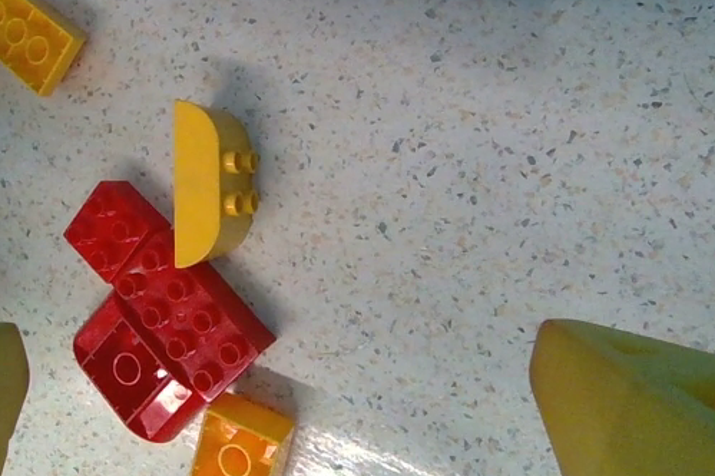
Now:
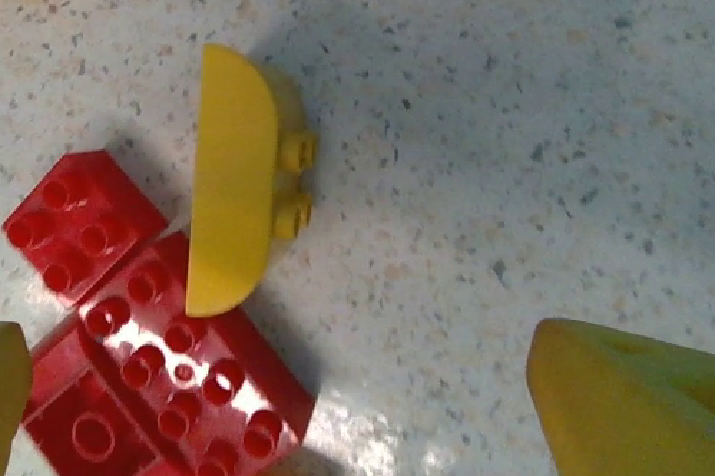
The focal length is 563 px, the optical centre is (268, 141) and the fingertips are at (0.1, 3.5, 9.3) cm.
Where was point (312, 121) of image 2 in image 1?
[254, 145]
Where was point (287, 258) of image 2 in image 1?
[248, 238]
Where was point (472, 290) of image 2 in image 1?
[367, 244]
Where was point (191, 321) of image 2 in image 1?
[183, 279]
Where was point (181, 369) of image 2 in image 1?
[179, 313]
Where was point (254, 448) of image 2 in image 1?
[227, 358]
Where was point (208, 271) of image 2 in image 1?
[185, 239]
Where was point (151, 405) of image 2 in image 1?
[162, 341]
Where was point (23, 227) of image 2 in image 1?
[75, 231]
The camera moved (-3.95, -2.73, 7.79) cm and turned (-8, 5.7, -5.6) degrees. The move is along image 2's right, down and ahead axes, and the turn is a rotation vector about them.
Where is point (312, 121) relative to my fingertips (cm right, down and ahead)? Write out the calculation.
In image 1: (254, 145)
Lens distortion: small
Without the rotation = (254, 145) rotated by (8, -5.7, 5.6) degrees = (201, 62)
Shift in x = 201 - 312 = -111 px
Pixels from centre = 201 - 268 = -67 px
Depth = (focal length × move right - pixels from centre × move ahead) / shift = (563 × (-3.95) - (-67) × 7.79) / (-111) = (-2223.85 - (-521.93)) / (-111) = -1701.92 / (-111) = 15.3 cm
Right of the camera = (x - centre x) × depth / focal length = (312 - 268) × 15.3 / 563 = 1.2 cm
Down from the camera = (y - centre y) × depth / focal length = (121 - 141) × 15.3 / 563 = -0.5 cm
From the fingertips = (right, down, depth) - fingertips = (1.2, -0.5, 15.3) - (0.1, 3.5, 9.3) = (1.1, -4.0, 6.0) cm
If I closed now, would that point be between the fingertips? no
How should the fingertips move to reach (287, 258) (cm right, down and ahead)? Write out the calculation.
In image 1: (248, 238)
Lens distortion: small
Without the rotation = (248, 238) rotated by (8, -5.7, 5.6) degrees = (187, 154)
Shift in y = 154 - 258 = -104 px
Pixels from centre = 154 - 141 = 13 px
Depth = (focal length × move down - pixels from centre × move ahead) / shift = (563 × (-2.73) - 13 × 7.79) / (-104) = (-1536.99 - 101.27) / (-104) = -1638.26 / (-104) = 15.8 cm
Right of the camera = (x - centre x) × depth / focal length = (287 - 268) × 15.8 / 563 = 0.5 cm
Down from the camera = (y - centre y) × depth / focal length = (258 - 141) × 15.8 / 563 = 3.3 cm
From the fingertips = (right, down, depth) - fingertips = (0.5, 3.3, 15.8) - (0.1, 3.5, 9.3) = (0.4, -0.2, 6.5) cm
If I closed now, would that point be between the fingertips? no
